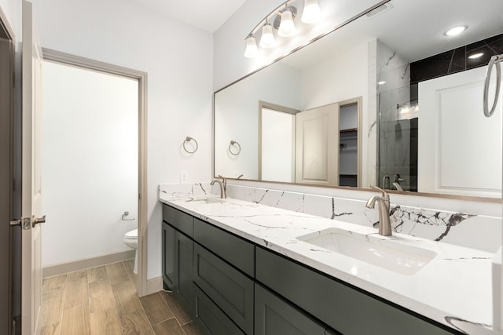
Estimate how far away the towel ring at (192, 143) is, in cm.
228.5
